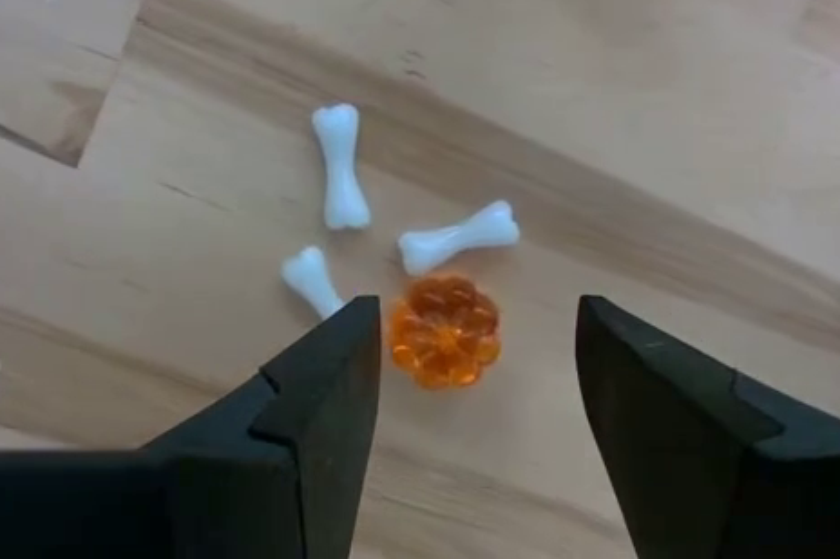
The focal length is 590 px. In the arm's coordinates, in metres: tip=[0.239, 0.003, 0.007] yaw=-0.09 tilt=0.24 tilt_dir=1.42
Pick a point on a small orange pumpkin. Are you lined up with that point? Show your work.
Small orange pumpkin: pixel (444, 331)
Going straight down, the gripper lands at: (484, 311)
Offset right in the picture ≈ -0.009 m
Offset up in the picture ≈ -0.005 m
Picture right, in the arm's axes = (cos(yaw), sin(yaw)) = (cos(-0.09), sin(-0.09)) = (0.996, -0.090)
Picture up, in the arm's axes = (-sin(yaw), cos(yaw)) = (0.090, 0.996)
Move = offset right × picture right + offset up × picture up = -0.009 × (0.996, -0.090) + (-0.005) × (0.090, 0.996) = (-0.009, -0.004) m
New position = tip + move = (0.239, 0.003) + (-0.009, -0.004) = (0.230, -0.001) m
Distance to move = √((-0.009)² + (-0.004)²) = 0.010 m
Lined up (within 0.02 m)? 0.010 < 0.02, so yes
